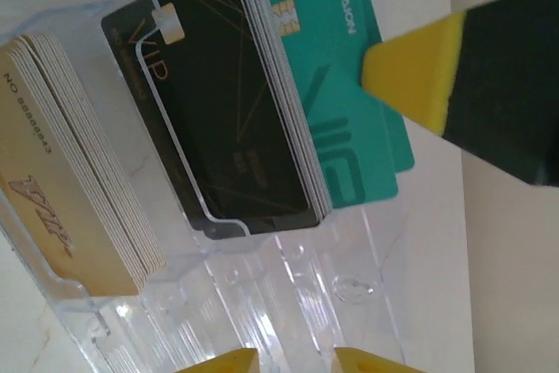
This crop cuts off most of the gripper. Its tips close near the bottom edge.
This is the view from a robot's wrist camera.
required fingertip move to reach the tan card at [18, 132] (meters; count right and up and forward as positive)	-0.092, 0.042, 0.059
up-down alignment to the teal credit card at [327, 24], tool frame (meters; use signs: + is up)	0.074
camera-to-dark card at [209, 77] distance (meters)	0.135
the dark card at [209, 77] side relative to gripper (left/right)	left
